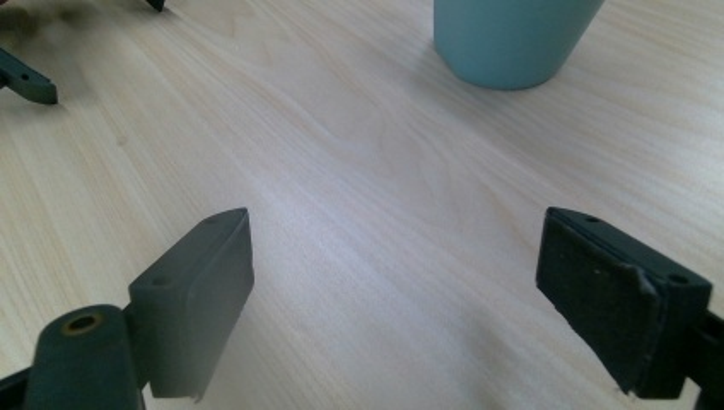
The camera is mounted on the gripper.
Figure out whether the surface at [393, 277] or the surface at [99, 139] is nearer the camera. Between the surface at [99, 139] and the surface at [393, 277], the lens is nearest to the surface at [393, 277].
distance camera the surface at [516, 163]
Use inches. The surface at [516, 163] appears at a camera distance of 6.6 in.
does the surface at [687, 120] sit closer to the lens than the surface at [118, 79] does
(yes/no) Yes.
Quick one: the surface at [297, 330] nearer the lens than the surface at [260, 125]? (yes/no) Yes.
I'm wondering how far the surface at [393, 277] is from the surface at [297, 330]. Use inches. A string stretched from the surface at [297, 330] to the surface at [393, 277] would measure 1.6 in.
